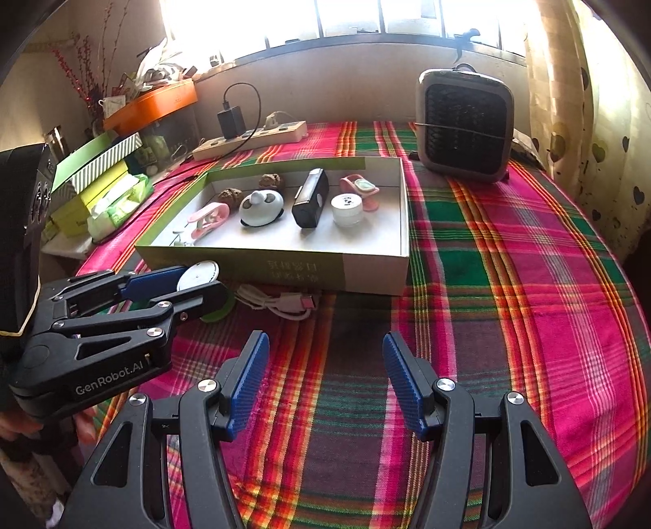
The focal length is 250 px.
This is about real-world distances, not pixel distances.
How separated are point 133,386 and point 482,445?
167 millimetres

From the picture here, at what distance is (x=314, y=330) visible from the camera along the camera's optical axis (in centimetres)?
15.3

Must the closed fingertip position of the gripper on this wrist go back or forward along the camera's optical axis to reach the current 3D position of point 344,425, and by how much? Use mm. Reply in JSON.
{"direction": "back", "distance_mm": 19}

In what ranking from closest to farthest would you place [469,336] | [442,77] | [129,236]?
1. [469,336]
2. [442,77]
3. [129,236]

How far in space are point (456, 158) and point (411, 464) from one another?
0.29 metres

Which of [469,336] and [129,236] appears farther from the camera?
[129,236]

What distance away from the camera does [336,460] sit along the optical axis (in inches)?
3.87

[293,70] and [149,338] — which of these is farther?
[293,70]

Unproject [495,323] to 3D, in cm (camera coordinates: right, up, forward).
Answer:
(11.1, -3.3, 13.2)

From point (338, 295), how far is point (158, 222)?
0.668 feet

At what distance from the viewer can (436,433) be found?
61 millimetres

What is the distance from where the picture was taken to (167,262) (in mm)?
192

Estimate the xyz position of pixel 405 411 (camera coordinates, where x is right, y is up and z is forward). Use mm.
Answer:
(31, -51, 80)

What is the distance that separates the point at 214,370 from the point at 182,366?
0.03 m

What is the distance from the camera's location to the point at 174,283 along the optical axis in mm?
164

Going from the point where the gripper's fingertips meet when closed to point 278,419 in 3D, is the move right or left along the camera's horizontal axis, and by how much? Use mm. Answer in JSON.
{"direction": "left", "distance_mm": 25}

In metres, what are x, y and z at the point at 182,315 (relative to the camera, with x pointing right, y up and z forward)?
(-0.075, -0.023, 0.118)

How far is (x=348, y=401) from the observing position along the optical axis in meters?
0.12

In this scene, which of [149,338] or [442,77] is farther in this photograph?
[442,77]

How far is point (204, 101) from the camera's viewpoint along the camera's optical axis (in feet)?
1.72

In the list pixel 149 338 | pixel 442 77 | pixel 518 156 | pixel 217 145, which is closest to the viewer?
pixel 149 338

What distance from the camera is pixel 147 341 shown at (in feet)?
0.26

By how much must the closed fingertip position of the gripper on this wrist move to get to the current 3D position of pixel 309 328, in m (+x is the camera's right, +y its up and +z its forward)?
(-0.010, 0.002, 0.025)

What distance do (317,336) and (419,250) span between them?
0.10 m

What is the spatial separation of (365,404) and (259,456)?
0.06m

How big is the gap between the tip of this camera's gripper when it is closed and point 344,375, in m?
0.02

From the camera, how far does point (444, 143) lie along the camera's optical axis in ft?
0.77
